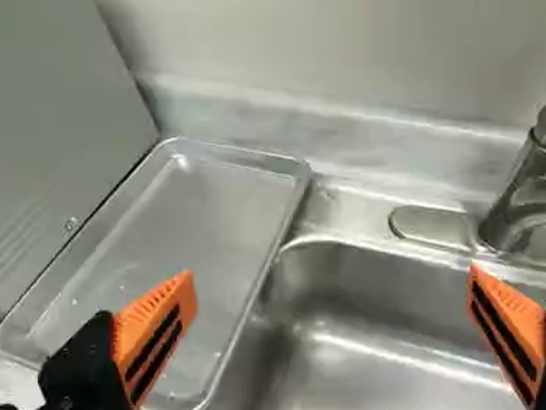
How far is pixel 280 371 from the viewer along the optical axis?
0.510 meters

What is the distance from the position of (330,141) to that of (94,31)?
29.9 centimetres

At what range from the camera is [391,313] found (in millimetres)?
479

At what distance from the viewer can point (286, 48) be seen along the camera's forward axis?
0.430 m

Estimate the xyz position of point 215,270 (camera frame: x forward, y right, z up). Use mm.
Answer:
(423, -65, -76)

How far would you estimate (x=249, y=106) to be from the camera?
49.0cm

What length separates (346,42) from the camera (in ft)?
1.290

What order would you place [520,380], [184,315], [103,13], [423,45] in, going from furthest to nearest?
[103,13], [423,45], [184,315], [520,380]

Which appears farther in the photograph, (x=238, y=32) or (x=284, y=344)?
(x=284, y=344)

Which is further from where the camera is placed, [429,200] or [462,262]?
[429,200]

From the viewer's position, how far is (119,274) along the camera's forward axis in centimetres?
43.9

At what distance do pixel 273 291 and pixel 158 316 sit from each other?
29.1cm

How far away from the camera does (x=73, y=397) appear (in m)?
0.115

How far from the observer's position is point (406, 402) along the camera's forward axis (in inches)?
18.59

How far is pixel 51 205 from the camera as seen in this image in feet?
1.352

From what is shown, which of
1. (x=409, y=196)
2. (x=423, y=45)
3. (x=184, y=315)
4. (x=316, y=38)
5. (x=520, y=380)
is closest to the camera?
(x=520, y=380)

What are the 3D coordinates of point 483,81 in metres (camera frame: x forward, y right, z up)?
(0.361, 0.239, 0.141)

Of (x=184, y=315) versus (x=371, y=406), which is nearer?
(x=184, y=315)

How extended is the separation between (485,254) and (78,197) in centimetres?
47.7

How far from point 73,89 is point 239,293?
0.282 metres

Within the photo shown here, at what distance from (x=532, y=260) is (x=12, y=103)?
553 millimetres

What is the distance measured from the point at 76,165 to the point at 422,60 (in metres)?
0.410

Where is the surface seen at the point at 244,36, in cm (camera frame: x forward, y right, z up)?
(44.2, -3.4, 21.0)
